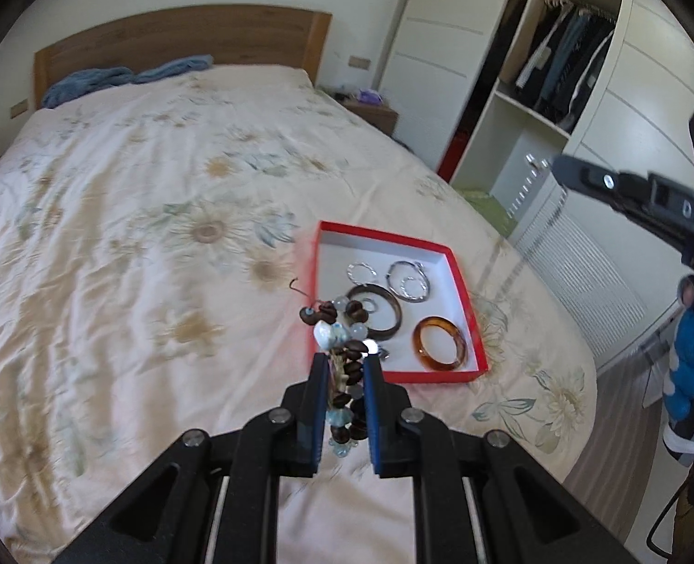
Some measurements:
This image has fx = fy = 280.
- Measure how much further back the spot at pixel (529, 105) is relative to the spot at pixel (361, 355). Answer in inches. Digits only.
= 33.0
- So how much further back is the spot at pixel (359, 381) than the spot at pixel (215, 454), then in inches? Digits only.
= 2.2
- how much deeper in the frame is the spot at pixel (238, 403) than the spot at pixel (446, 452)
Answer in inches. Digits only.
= 6.9
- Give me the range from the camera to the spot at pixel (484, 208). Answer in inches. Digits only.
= 63.0
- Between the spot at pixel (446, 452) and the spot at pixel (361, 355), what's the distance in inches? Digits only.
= 2.6
